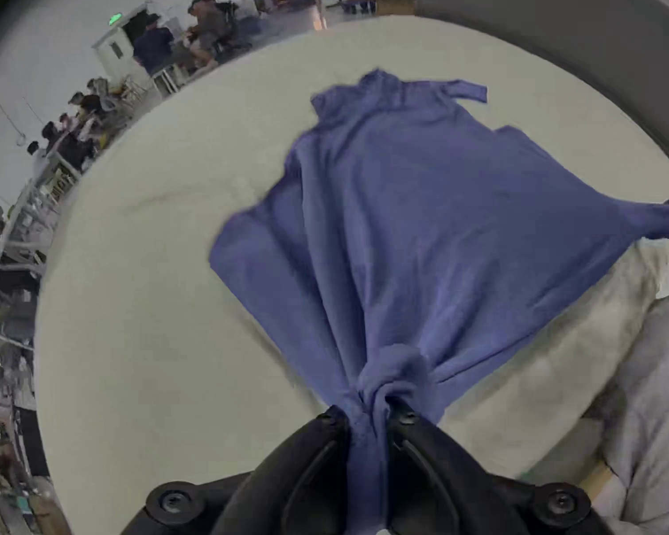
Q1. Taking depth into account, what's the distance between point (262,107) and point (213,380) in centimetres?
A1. 51.2

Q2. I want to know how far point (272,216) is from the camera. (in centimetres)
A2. 30.2

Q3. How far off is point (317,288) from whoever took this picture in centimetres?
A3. 24.3

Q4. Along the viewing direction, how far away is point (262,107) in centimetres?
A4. 46.3

